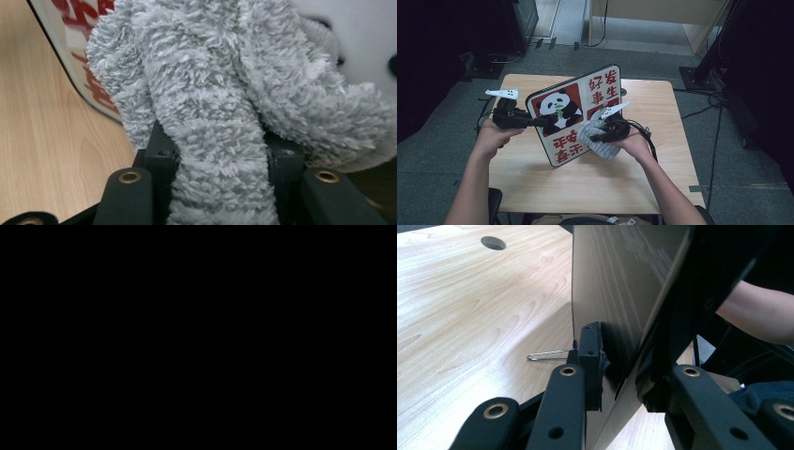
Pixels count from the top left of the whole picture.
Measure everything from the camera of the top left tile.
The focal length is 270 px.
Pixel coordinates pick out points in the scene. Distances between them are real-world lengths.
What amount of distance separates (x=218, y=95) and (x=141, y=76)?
0.034 metres

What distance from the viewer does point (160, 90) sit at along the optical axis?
8.6cm

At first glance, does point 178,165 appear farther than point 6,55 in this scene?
No

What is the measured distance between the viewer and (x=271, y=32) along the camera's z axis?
80 millimetres

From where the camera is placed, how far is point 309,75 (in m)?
0.079

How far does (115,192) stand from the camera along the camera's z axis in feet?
0.215

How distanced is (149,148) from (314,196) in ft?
0.155

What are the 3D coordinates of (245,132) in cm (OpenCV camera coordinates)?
(1.4, 0.6, 8.0)

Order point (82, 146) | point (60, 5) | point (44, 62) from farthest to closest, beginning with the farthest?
point (44, 62) → point (82, 146) → point (60, 5)

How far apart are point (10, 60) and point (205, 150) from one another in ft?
1.084

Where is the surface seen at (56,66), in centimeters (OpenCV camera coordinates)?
(-15.3, -5.0, 28.4)

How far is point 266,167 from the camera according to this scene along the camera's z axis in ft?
0.258

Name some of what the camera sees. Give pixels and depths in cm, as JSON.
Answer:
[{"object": "cloth", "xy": [226, 97], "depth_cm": 8.2}]

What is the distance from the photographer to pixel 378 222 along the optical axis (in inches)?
2.21

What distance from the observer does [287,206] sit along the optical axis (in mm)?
80

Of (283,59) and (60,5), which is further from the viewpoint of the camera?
(60,5)

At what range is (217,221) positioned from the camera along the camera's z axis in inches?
2.86

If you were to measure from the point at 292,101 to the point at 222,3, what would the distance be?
0.036 m
